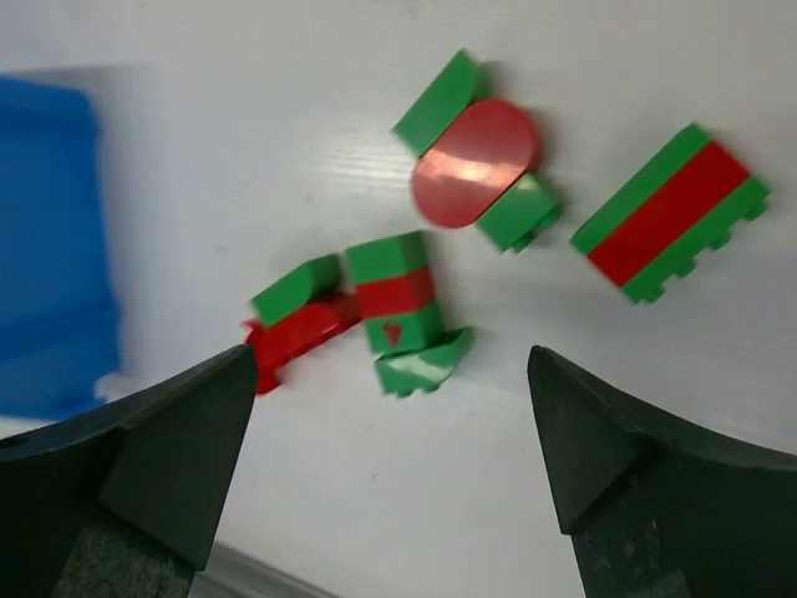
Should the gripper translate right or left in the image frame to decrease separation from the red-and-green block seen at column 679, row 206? right
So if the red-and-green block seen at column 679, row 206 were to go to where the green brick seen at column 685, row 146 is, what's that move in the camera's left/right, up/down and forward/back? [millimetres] right: 0 millimeters; up: 22 millimeters; back: 4 millimeters
